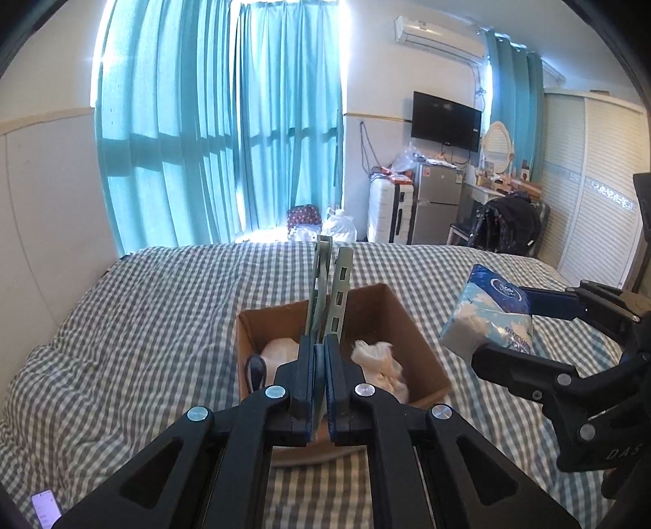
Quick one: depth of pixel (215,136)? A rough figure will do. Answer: About 1.4 meters
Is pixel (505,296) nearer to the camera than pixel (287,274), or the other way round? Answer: Pixel (505,296)
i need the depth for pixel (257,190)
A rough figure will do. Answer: About 2.2 meters
